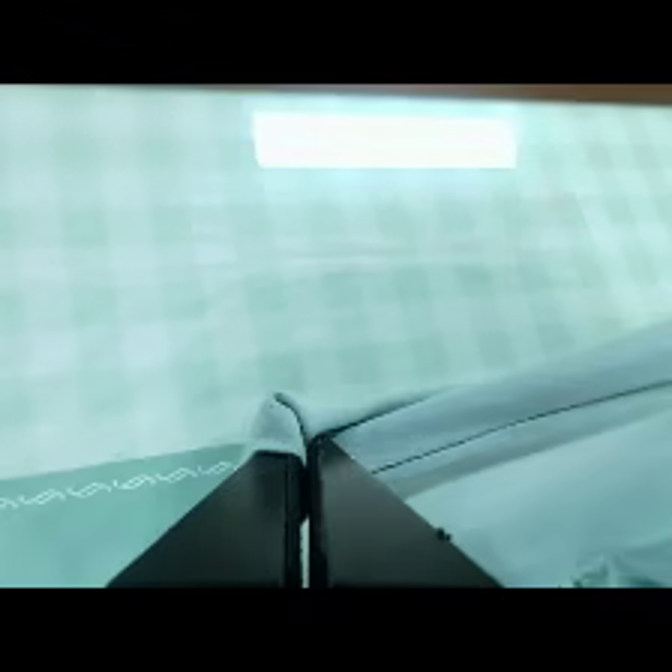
What's the 3D distance the surface at (235, 451) to the surface at (184, 469)? In mm, please. Number only.
Answer:
46
If I drew a straight line from the surface at (580, 196) to the surface at (58, 433), how long would it be? In mm, please. Number only.
Answer:
649
Compare the depth of the surface at (184, 469) and the surface at (541, 322). Which is farther?
Answer:
surface at (541, 322)
500 millimetres: is the surface at (580, 196) farther than that from the camera? (yes/no)
Answer:
Yes
What's the length of the vector from the surface at (586, 226) to the surface at (151, 460)? In mm, please. Number only.
Answer:
575
Quick one: depth of the surface at (151, 460)? In mm, please. Number only.
Answer:
588
Of the two, the surface at (235, 451) and the surface at (586, 226), which one is farther back?
Answer:
surface at (586, 226)
Along the viewing direction, how far away is the surface at (58, 433)? In mm, please. Number only.
Answer:
576
